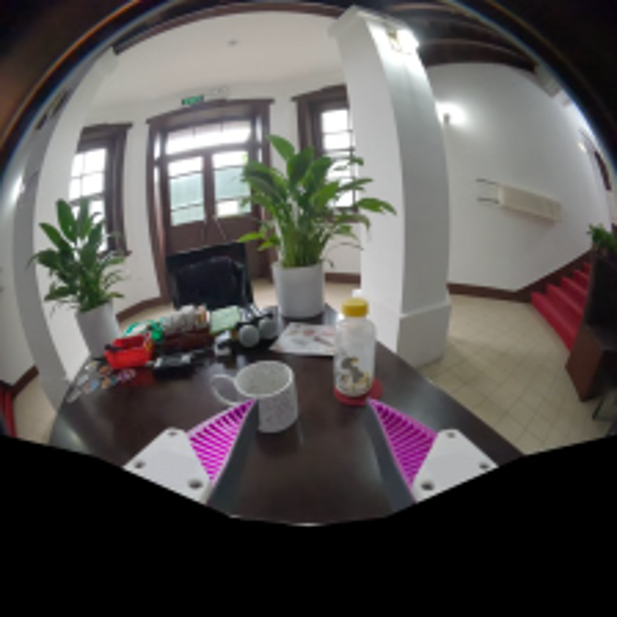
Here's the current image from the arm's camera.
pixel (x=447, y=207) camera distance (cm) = 121.5
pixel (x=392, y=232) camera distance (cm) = 124.5
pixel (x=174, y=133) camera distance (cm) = 266.0
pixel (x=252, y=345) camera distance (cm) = 56.6
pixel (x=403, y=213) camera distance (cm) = 113.0
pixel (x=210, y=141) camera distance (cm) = 296.8
